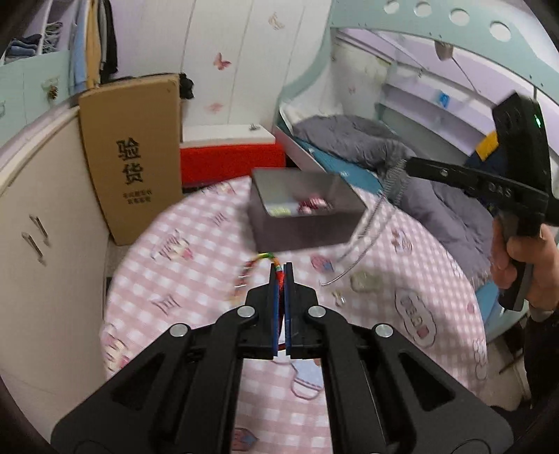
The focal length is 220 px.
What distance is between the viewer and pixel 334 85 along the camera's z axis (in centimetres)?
161.1

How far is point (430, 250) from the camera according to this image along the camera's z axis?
1.123ft

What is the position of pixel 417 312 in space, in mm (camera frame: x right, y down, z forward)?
(188, 134, 232)

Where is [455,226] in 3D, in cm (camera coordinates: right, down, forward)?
(72.5, 4.6, 68.3)

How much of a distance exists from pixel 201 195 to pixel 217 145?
3.496 ft

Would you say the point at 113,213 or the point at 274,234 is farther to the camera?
the point at 113,213

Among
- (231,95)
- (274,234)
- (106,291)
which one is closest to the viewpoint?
(274,234)

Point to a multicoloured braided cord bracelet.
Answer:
(266, 256)

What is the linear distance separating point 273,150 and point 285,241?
4.180 ft

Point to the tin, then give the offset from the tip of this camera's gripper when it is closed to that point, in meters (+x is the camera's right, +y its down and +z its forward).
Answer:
[297,231], offset (0.019, -0.017, 0.122)

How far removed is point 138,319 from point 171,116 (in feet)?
2.59

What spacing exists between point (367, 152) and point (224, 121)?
41.15 inches

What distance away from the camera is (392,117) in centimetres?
184.0

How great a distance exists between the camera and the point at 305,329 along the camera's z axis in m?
0.07

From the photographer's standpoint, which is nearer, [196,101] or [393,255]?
[393,255]

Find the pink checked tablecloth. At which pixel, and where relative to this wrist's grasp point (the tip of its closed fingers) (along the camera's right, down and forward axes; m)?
(196, 251), offset (-0.104, 0.010, 0.118)

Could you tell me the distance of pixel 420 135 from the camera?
1584 mm

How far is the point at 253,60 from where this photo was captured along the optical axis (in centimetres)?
124.2

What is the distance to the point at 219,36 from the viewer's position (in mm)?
1018

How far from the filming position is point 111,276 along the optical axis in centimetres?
80.8

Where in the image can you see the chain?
(369,246)
